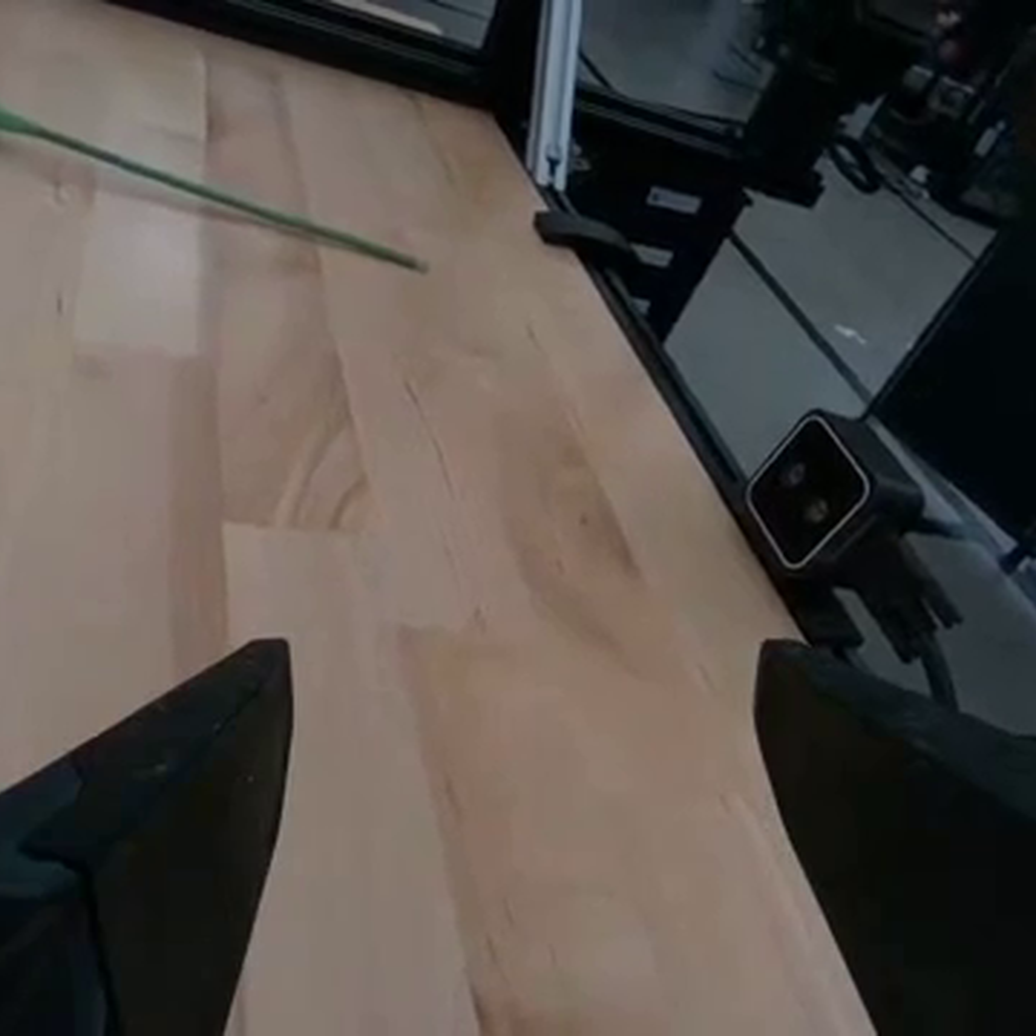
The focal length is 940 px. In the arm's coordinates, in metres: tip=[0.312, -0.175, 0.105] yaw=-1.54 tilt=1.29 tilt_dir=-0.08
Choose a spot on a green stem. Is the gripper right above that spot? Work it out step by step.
Green stem: pixel (217, 197)
Going straight down, the gripper lands: below the image
Error right in the image ~ -0.087 m
Error up in the image ~ 0.334 m
Image right, in the arm's axes = (cos(yaw), sin(yaw)) = (cos(-1.54), sin(-1.54)) = (0.031, -1.000)
Image up, in the arm's axes = (-sin(yaw), cos(yaw)) = (1.000, 0.031)
Move = error right * image right + error up * image up = -0.087 * (0.031, -1.000) + 0.334 * (1.000, 0.031) = (0.331, 0.097) m
Goal = tip + move = (0.312, -0.175) + (0.331, 0.097) = (0.643, -0.078) m
Length of the move = sqrt(0.331**2 + 0.097**2) = 0.345 m
Lined up (within 0.02 m)? 0.345 >= 0.02, so no
